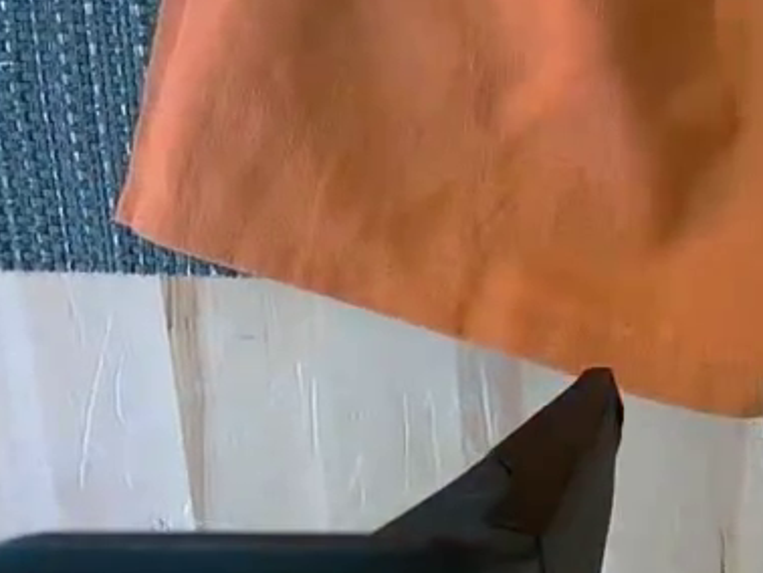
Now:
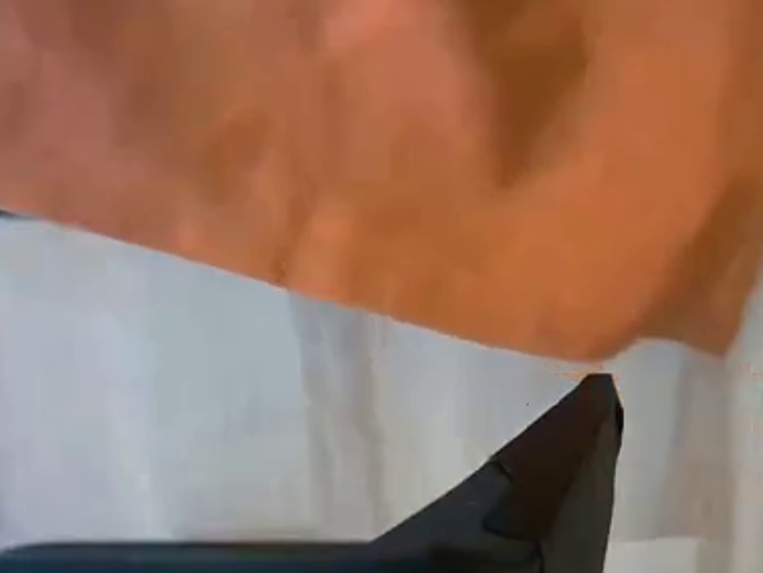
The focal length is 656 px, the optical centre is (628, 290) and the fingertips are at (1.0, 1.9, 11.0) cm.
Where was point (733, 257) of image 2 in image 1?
out of view
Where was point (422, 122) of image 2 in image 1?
[587, 191]
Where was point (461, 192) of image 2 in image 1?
[621, 253]
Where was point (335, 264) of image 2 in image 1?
[504, 319]
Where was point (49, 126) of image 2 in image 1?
[278, 199]
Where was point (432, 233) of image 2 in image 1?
[593, 291]
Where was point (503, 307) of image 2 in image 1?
[660, 361]
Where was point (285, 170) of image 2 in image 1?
[465, 236]
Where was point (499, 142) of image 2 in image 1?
[657, 207]
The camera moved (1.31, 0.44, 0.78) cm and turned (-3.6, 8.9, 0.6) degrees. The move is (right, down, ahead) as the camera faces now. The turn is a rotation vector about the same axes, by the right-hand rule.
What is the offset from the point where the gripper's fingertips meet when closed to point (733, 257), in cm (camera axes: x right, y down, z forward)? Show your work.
Match in image 1: out of view, so can't triangulate
Depth by eye: about 18.9 cm
Right of the camera = (x - centre x) * depth / focal length = (733 - 628) * 18.9 / 656 = 3.0 cm
Down from the camera = (y - centre y) * depth / focal length = (257 - 290) * 18.9 / 656 = -1.0 cm
From the fingertips = (right, down, depth) - fingertips = (3.0, -1.0, 18.9) - (1.0, 1.9, 11.0) = (2.0, -2.9, 7.9) cm
If I closed now, would that point be between the fingertips? no
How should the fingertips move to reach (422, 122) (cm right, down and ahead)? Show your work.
Match in image 1: (587, 191)
Lens distortion: small
Without the rotation = (587, 191) rotated by (3.6, -8.9, -0.6) degrees = (480, 147)
Shift in x = 480 - 422 = 58 px
Pixels from centre = 480 - 628 = -148 px
Depth = (focal length * move right - pixels from centre * move ahead) / shift = (656 * 1.31 - (-148) * 0.78) / 58 = (859.36 - (-115.44)) / 58 = 974.8 / 58 = 16.8 cm
Right of the camera = (x - centre x) * depth / focal length = (422 - 628) * 16.8 / 656 = -5.3 cm
Down from the camera = (y - centre y) * depth / focal length = (122 - 290) * 16.8 / 656 = -4.3 cm
From the fingertips = (right, down, depth) - fingertips = (-5.3, -4.3, 16.8) - (1.0, 1.9, 11.0) = (-6.3, -6.2, 5.8) cm
If I closed now, would that point be between the fingertips? no
